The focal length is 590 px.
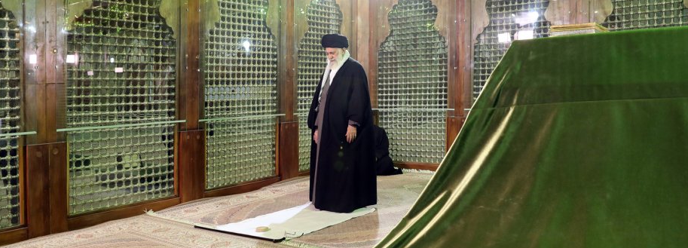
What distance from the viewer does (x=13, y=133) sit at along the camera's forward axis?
3711mm

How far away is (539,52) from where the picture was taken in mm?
1828

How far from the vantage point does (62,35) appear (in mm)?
3951

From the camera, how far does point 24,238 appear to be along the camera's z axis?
3752 millimetres

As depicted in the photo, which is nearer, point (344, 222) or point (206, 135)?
point (344, 222)

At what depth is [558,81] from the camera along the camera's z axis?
5.90ft

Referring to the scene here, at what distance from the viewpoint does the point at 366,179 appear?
4.52 meters

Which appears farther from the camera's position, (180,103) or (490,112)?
(180,103)

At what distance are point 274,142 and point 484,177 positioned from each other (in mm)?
4132

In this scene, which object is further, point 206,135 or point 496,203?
point 206,135

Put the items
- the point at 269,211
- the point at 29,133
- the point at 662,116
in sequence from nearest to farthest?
the point at 662,116, the point at 29,133, the point at 269,211

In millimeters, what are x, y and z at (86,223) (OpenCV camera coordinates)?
(-1781, 688, 4109)

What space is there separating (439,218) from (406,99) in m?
4.93

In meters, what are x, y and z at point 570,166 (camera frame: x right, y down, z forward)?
(0.66, 0.13, 1.72)

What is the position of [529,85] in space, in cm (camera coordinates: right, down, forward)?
(58, -12, 184)

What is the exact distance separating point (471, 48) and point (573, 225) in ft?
15.8

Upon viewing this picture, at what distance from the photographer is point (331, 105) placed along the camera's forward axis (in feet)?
14.8

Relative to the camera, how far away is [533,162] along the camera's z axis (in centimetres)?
178

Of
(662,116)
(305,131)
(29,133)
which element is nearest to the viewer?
(662,116)

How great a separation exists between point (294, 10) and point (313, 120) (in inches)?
64.9

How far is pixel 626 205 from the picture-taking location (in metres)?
1.64

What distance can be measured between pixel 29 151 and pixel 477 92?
14.2ft

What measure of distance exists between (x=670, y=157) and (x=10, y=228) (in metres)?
3.67
